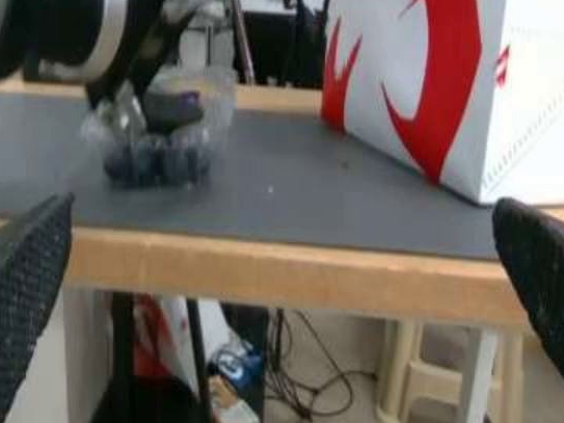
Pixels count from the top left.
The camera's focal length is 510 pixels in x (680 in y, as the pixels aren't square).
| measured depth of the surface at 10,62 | 23 cm |
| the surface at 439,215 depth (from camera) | 36 cm |
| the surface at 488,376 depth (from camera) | 98 cm |
